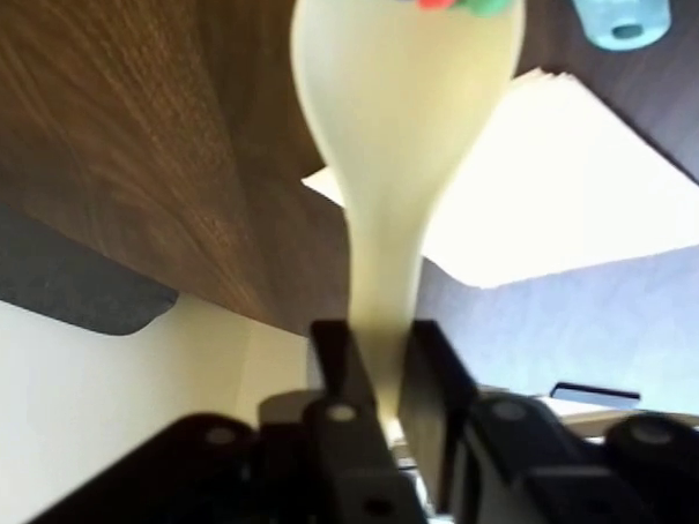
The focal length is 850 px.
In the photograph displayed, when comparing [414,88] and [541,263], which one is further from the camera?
[541,263]

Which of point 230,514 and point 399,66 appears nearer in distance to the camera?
point 230,514

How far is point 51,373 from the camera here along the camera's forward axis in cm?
167.6

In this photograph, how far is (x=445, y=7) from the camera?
0.473ft

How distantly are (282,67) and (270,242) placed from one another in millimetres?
148

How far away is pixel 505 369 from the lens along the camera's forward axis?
22.30 inches

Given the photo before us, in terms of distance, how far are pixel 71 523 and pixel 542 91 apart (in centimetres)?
24.5

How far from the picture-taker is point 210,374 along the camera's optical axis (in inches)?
77.04

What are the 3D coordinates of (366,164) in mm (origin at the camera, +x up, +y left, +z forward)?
(17, -3, 153)

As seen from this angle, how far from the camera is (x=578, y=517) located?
9.9 cm

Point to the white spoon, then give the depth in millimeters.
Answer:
(404, 87), 148 millimeters

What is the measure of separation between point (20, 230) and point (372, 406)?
1.409 m

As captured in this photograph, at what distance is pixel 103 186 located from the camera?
1.353ft

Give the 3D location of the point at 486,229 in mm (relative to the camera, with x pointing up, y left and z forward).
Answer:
(15, -60, 397)

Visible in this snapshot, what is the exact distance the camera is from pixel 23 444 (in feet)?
5.260

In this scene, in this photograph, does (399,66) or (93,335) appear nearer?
(399,66)

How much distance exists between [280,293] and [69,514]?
0.407 m

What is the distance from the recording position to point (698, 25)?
0.270m
